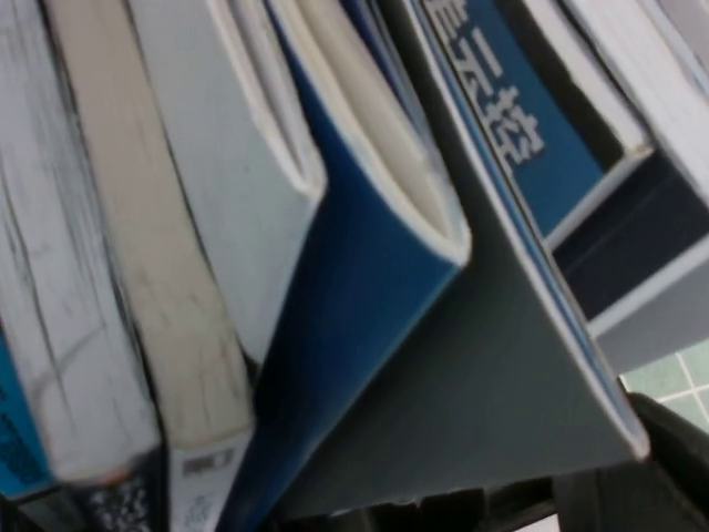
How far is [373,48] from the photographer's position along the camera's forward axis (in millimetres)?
80

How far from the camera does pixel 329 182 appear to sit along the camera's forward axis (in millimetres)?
79

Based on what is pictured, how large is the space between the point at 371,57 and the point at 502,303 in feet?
0.11

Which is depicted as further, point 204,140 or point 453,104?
point 204,140

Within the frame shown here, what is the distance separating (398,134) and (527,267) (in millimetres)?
20

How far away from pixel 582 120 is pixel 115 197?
7.9 centimetres

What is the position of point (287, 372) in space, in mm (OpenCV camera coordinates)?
(-12, 18, 118)

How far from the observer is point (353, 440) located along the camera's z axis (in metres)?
0.13

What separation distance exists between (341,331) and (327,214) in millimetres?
20

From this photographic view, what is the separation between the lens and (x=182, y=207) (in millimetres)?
122

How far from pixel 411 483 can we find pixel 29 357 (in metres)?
0.07

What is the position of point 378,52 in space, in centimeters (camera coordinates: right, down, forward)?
(0.2, -2.6, 8.0)

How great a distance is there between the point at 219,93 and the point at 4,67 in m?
0.06

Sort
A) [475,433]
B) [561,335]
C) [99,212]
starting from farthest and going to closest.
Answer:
[99,212], [475,433], [561,335]

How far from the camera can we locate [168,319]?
0.370 ft

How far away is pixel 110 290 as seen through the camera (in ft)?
0.37

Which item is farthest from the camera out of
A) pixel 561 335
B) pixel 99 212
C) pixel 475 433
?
pixel 99 212

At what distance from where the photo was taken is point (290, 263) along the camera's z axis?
0.09 meters

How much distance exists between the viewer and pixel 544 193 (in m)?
0.09

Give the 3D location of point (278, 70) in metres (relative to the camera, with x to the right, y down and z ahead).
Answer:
(-0.009, -0.024, 0.080)

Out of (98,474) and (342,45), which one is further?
(98,474)

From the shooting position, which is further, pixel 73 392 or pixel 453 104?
pixel 73 392

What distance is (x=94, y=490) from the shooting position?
0.10 meters
